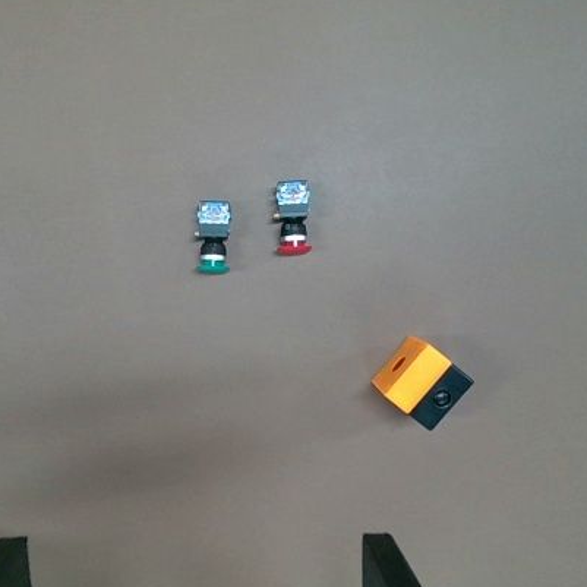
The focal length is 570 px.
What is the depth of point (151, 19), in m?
0.633
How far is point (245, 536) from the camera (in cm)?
71.0
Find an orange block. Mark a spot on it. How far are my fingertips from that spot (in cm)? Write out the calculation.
Where the fingertips would meet: at (196, 545), depth ≈ 16.4 cm
Orange block: at (413, 369), depth ≈ 59.5 cm
Forward = object depth - fingertip depth = 59.5 - 16.4 = 43.1 cm
Right of the fingertips ≈ 20.0 cm
Down from the fingertips ≈ -2.8 cm
Straight-line distance = √(forward² + right² + down²) = √(43.1² + 20.0² + (-2.8)²) = 47.6 cm
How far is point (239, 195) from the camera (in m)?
0.655
